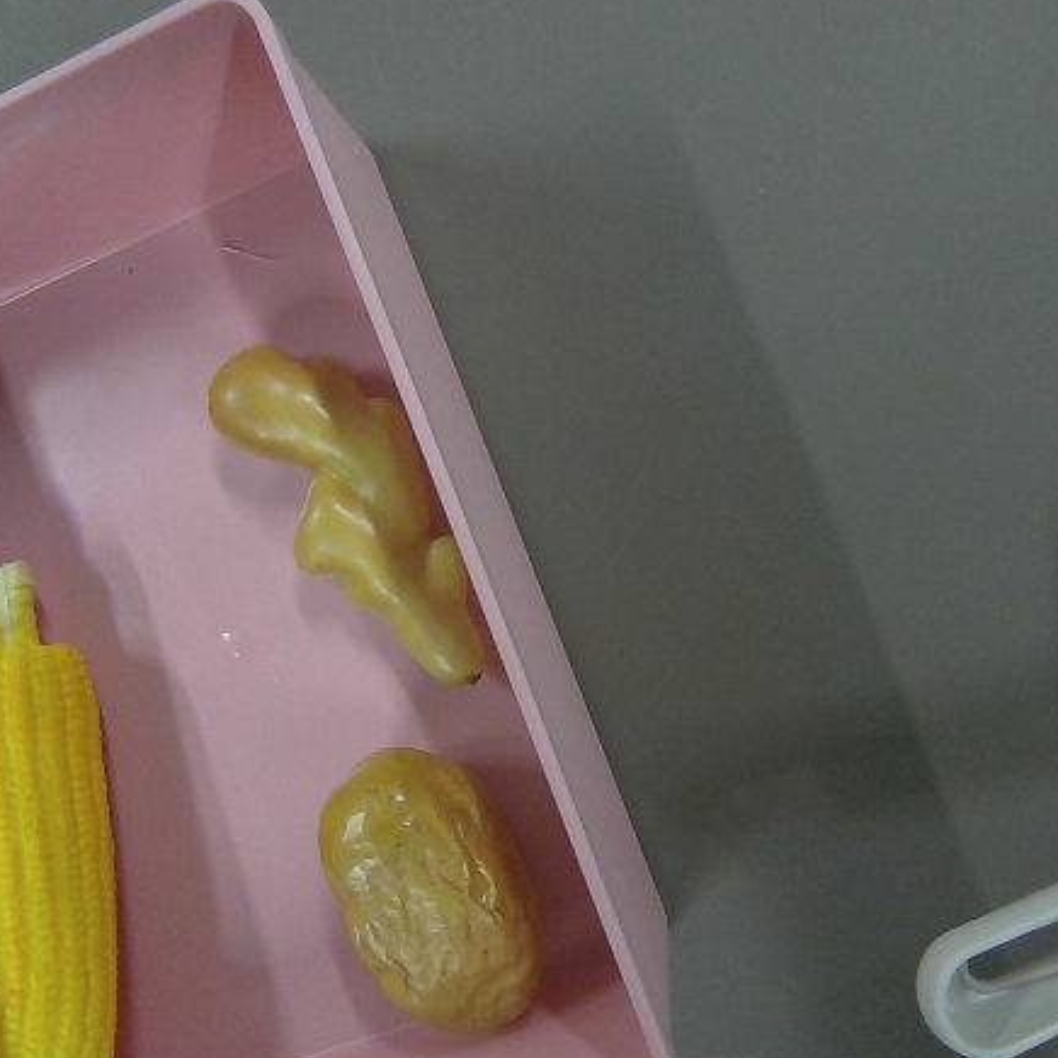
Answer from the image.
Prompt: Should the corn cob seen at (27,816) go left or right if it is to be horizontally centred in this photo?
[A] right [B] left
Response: A

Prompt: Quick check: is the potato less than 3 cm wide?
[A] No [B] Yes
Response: A

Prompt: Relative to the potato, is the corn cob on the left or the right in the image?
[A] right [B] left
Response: B

